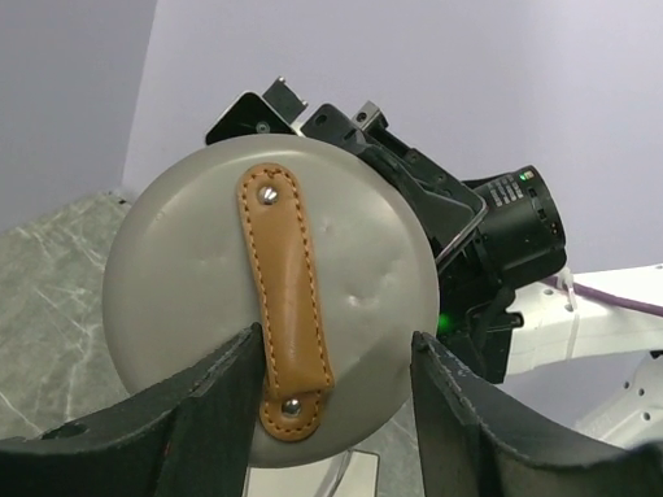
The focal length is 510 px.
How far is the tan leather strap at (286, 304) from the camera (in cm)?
14.7
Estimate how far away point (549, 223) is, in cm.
29.4
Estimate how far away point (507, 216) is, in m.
0.293
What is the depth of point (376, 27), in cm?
66.4
